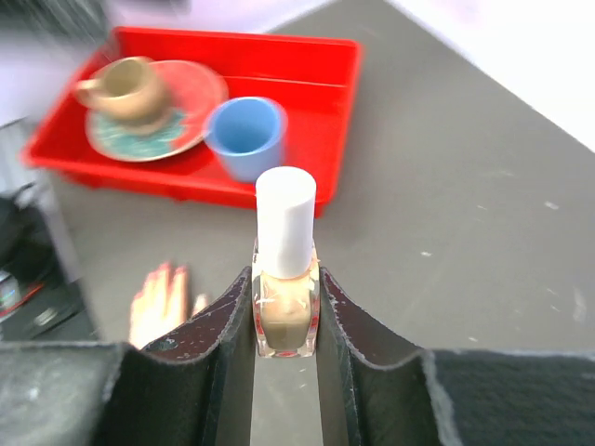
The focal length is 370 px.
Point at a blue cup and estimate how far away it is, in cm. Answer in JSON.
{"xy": [246, 125], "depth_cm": 45.9}
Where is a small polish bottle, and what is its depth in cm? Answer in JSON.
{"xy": [285, 287], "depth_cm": 10.7}
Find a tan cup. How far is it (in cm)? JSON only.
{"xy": [126, 90], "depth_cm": 54.8}
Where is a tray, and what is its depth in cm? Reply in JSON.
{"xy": [309, 73], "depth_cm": 60.6}
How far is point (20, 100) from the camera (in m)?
0.628
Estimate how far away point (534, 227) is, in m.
0.476
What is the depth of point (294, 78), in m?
0.621
